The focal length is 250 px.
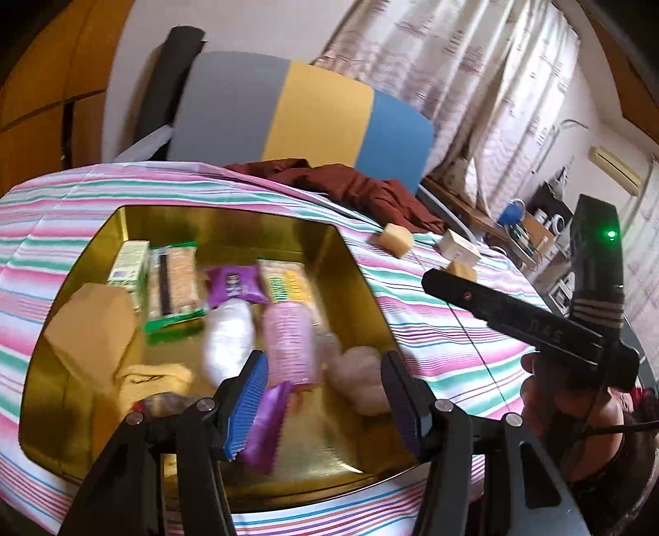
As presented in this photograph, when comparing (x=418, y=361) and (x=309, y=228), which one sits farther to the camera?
(x=309, y=228)

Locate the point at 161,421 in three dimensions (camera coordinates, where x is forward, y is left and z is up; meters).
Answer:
(0.065, 0.056, -0.046)

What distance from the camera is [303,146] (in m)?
0.880

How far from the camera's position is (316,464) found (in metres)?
0.156

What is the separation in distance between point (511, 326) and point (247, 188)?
45.3cm

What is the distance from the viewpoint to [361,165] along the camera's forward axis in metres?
0.988

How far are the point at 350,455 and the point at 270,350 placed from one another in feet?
0.349

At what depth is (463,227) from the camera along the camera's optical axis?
3.011ft

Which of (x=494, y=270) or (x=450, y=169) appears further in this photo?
(x=450, y=169)

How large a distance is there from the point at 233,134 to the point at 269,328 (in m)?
0.893

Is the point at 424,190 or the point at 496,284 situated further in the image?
the point at 424,190

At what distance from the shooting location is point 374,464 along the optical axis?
0.549 ft

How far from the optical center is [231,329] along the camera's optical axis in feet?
0.572

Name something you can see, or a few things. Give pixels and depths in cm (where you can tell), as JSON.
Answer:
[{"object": "gold tray", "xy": [74, 280]}, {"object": "purple packet", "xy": [268, 425]}, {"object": "long cracker pack", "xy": [173, 285], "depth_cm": 20.6}, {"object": "green box", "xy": [130, 264], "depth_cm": 18.8}, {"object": "tan block", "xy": [95, 326]}]

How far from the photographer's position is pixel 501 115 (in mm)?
963

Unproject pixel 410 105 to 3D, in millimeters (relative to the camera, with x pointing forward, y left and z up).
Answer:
(1020, -457, 960)

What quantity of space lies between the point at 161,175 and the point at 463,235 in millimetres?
1021

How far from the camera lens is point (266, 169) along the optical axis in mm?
617
